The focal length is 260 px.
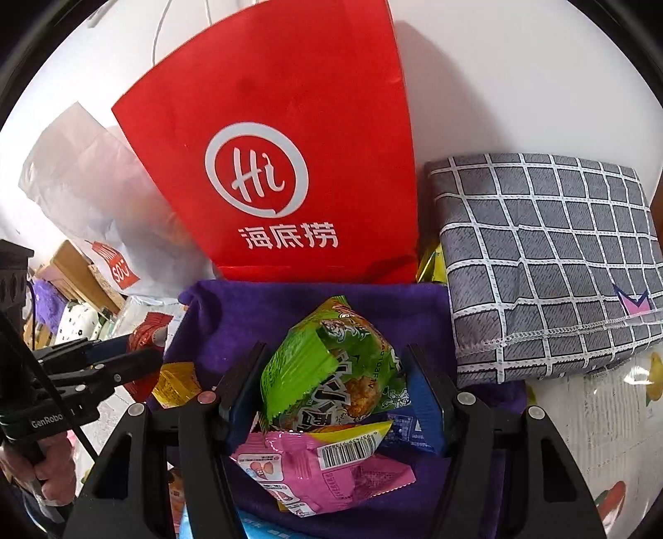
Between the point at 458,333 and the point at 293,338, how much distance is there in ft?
0.436

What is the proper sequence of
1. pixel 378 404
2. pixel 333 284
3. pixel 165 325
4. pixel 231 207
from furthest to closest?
pixel 333 284 > pixel 231 207 > pixel 165 325 > pixel 378 404

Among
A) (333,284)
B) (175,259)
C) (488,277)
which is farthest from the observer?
(175,259)

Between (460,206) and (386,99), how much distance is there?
0.137 meters

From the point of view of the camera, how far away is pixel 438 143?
0.235 metres

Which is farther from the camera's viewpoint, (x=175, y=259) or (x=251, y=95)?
(x=175, y=259)

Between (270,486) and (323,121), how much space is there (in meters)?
0.224

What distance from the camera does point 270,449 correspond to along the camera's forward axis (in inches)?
4.94

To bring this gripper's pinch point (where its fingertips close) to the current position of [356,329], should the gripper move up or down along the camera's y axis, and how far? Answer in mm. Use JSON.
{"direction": "up", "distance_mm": 19}

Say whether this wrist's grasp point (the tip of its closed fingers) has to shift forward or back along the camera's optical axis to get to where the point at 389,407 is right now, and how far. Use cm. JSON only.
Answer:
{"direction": "back", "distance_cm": 2.4}

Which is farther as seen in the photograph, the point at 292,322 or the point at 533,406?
the point at 292,322

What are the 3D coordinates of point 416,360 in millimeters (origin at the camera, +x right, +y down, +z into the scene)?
(32, 32, 96)

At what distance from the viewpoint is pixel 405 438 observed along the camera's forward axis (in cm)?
15.9

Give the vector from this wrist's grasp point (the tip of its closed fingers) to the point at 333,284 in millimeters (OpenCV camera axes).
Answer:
(-4, -34, 113)

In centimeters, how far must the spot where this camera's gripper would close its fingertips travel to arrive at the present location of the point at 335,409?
3.9

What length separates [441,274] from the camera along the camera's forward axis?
23.0 centimetres

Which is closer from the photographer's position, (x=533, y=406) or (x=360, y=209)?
(x=533, y=406)

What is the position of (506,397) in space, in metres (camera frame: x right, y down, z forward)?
(0.122, 0.083, 0.140)

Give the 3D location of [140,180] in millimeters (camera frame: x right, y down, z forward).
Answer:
(-230, -119, 215)

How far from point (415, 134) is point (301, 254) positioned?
178 mm

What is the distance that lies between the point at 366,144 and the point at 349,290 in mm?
133

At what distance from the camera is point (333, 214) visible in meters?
0.189

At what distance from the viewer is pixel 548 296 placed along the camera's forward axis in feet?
0.509

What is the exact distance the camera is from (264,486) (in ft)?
0.380

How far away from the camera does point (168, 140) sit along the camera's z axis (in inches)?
5.72

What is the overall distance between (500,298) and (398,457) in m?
0.144

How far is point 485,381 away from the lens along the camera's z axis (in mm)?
145
